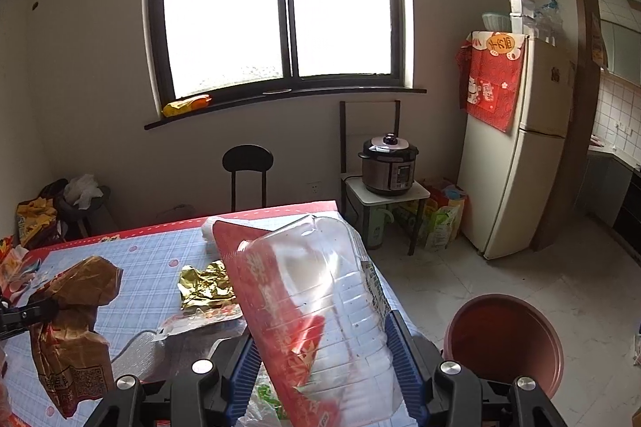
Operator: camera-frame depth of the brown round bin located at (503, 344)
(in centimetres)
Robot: 48 centimetres
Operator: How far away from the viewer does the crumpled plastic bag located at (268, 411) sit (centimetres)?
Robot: 24 centimetres
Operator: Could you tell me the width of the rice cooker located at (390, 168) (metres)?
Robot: 0.26 metres
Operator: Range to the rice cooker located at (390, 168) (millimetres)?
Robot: 1205 millimetres
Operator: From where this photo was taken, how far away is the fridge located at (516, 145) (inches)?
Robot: 42 inches
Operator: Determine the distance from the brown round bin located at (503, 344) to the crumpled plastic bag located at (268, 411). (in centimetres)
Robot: 52 centimetres
